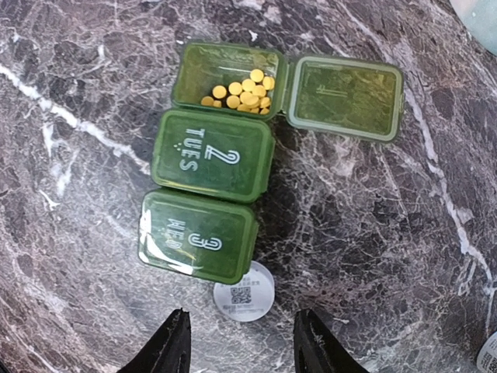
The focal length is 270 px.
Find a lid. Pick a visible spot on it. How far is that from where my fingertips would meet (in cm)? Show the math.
Where the fingertips would meet: pixel (242, 322), depth ≈ 9.4 cm
Lid: pixel (200, 237), depth ≈ 8.8 cm
Forward = object depth - fingertip depth = 8.8 - 9.4 = -0.6 cm
Right of the fingertips ≈ -1.4 cm
Down from the fingertips ≈ -3.5 cm
Distance = √(forward² + right² + down²) = √((-0.6)² + (-1.4)² + (-3.5)²) = 3.8 cm
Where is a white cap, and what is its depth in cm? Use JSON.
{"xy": [245, 301], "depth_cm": 10.3}
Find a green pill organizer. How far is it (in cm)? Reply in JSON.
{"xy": [342, 96], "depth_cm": 8.4}
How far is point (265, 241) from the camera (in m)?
0.113
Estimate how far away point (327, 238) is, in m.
0.111
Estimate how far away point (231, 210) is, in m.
0.088
